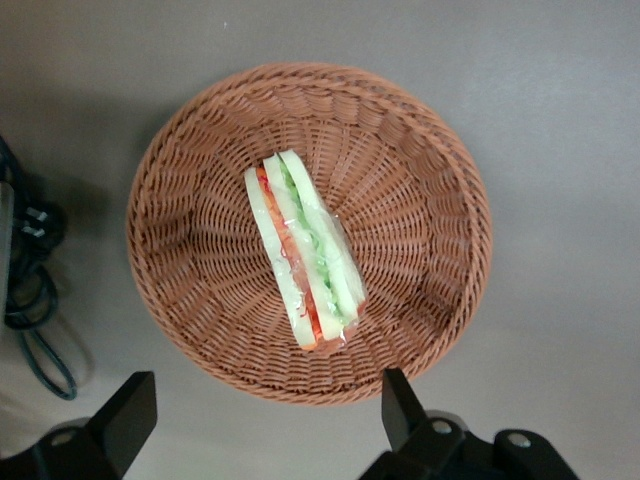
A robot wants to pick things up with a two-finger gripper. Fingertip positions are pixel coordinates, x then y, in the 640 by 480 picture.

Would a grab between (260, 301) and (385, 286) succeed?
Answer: Yes

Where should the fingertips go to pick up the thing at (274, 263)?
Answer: [[272, 314], [368, 257]]

